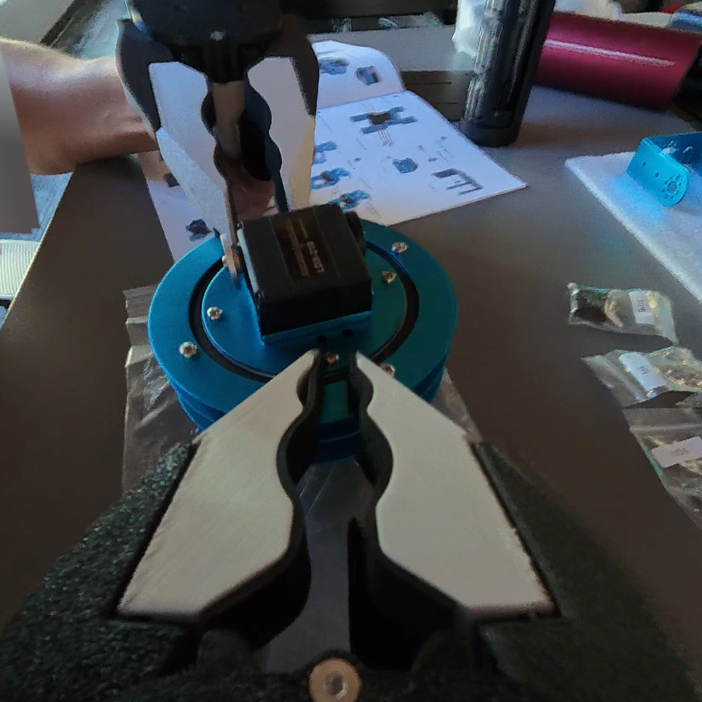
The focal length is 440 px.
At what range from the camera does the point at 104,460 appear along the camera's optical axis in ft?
0.69

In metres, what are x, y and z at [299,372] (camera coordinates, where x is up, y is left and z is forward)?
(-0.007, 0.014, 0.121)

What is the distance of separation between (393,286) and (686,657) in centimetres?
17.8

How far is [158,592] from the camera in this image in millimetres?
61

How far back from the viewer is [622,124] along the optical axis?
0.47m

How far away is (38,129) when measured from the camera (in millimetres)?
391

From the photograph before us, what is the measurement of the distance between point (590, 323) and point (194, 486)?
26.4cm

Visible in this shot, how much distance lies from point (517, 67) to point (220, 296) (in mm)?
354

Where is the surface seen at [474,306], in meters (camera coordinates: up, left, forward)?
(0.026, -0.078, 0.289)

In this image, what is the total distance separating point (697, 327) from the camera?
0.28 meters

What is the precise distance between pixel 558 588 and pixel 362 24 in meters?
1.23

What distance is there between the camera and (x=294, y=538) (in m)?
0.07

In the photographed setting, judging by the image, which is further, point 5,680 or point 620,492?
point 620,492

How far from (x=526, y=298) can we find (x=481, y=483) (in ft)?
0.77

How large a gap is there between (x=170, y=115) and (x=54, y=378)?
0.503ft

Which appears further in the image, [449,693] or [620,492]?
[620,492]

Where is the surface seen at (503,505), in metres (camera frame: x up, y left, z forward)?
(-0.029, -0.028, 0.078)

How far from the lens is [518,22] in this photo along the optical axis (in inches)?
14.74

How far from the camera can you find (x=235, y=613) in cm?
6.1

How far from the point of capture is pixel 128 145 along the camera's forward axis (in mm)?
407
